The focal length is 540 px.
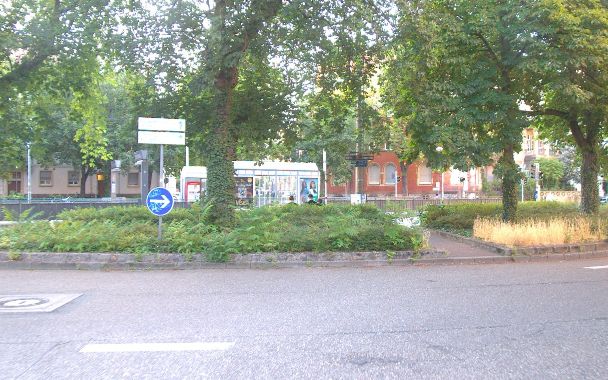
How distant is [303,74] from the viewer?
18.0 metres

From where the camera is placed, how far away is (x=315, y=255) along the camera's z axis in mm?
11608

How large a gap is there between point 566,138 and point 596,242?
7.99 metres

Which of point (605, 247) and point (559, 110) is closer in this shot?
point (605, 247)

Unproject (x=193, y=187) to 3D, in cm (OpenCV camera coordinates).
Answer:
(-743, -16, 3631)

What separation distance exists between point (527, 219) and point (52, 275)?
1362cm

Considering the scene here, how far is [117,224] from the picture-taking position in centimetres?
1273

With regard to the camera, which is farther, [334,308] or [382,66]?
[382,66]

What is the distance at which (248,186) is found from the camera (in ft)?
92.8

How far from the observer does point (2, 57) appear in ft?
44.5

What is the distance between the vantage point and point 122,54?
12.3m

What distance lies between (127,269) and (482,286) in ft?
22.8

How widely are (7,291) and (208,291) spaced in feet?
10.3

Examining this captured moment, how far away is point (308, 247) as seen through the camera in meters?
12.1

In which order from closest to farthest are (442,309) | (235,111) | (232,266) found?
(442,309) < (232,266) < (235,111)

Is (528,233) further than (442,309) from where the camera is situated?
Yes

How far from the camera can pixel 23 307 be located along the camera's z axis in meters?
7.25

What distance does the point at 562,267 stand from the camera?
10.9 metres

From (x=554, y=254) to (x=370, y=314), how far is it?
26.2 ft

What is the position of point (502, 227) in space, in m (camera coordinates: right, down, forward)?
(5.16, 0.93, 13.97)

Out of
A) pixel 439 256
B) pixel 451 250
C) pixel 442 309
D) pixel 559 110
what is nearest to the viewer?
pixel 442 309

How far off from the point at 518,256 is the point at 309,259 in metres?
4.97

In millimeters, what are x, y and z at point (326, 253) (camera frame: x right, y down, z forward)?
(489, 1311, 11667)
